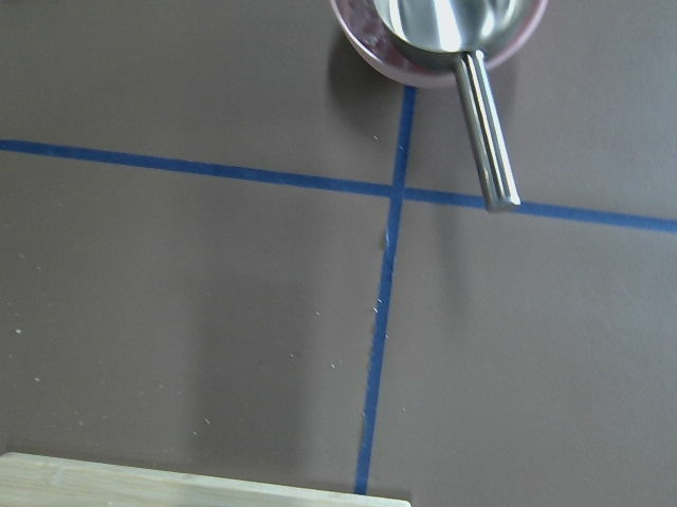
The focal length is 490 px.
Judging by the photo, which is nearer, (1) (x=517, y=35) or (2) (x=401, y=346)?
(1) (x=517, y=35)

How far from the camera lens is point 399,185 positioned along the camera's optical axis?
0.394 metres

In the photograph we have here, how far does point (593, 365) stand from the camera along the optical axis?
0.383 meters

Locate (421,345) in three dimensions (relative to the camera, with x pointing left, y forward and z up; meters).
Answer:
(-0.065, 0.389, -0.075)

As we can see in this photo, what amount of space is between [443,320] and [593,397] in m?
0.131

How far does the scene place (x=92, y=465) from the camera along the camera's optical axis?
1.279ft

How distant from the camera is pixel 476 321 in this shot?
38.8 centimetres

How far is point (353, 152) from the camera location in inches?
15.59

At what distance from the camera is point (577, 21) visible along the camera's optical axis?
393 millimetres

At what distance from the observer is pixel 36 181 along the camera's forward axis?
40.7cm

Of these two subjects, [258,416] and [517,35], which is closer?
[517,35]

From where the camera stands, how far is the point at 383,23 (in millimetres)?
304

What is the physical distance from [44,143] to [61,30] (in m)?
0.097

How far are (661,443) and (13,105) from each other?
1.946 ft

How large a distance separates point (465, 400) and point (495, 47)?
0.259m

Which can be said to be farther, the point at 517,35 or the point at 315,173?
the point at 315,173

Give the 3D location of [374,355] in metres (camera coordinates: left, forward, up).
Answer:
(-0.028, 0.390, -0.083)

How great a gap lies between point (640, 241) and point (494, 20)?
21.3 cm

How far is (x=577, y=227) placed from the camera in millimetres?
387

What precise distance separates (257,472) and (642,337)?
322 mm

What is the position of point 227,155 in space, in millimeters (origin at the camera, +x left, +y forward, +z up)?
(92, 400, 79)
